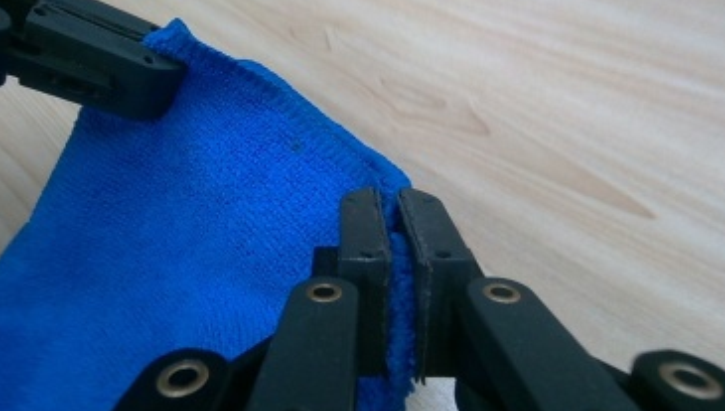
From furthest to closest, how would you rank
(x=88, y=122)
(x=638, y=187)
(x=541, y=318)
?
(x=638, y=187)
(x=88, y=122)
(x=541, y=318)

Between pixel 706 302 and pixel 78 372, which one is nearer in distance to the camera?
pixel 78 372

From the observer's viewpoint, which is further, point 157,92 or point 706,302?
point 706,302

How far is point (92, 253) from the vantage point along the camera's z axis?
0.457ft

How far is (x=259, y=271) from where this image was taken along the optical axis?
0.369 feet

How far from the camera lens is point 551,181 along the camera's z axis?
0.180m

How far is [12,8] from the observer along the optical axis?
4.52 inches

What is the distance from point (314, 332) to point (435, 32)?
21.4 centimetres

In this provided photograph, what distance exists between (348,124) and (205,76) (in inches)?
3.25

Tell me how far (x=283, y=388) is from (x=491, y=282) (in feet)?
0.127

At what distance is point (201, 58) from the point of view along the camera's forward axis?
5.16 inches

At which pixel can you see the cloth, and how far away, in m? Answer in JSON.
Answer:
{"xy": [187, 257], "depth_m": 0.126}

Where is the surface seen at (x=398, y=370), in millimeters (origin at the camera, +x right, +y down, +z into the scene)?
(6, 30, 80)

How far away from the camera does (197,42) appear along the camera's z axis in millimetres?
128

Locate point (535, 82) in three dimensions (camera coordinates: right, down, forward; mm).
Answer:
(84, -60, 211)

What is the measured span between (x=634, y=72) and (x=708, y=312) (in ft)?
0.387

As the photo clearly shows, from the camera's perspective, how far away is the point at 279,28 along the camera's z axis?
0.812ft

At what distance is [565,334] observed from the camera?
60 mm
